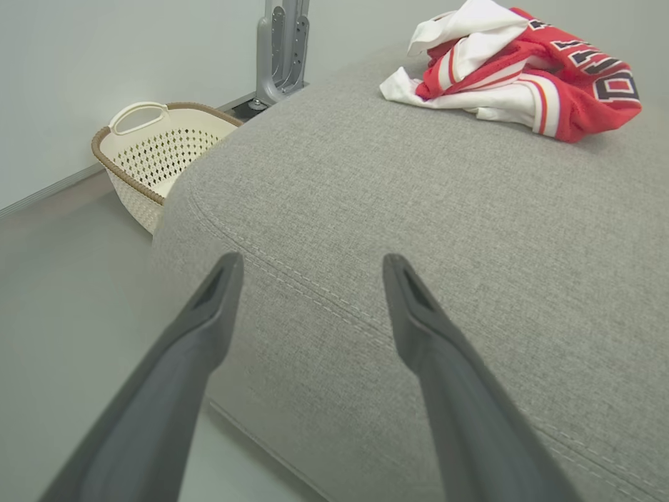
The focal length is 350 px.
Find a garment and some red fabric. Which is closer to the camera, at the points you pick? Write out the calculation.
Garment: at (515, 72), depth: about 27.7 cm
Red fabric: at (597, 101), depth: about 25.1 cm
Comparison: 25.1 < 27.7
Answer: red fabric
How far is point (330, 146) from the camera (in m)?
0.253
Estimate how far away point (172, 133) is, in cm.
68.4
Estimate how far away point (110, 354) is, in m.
0.447
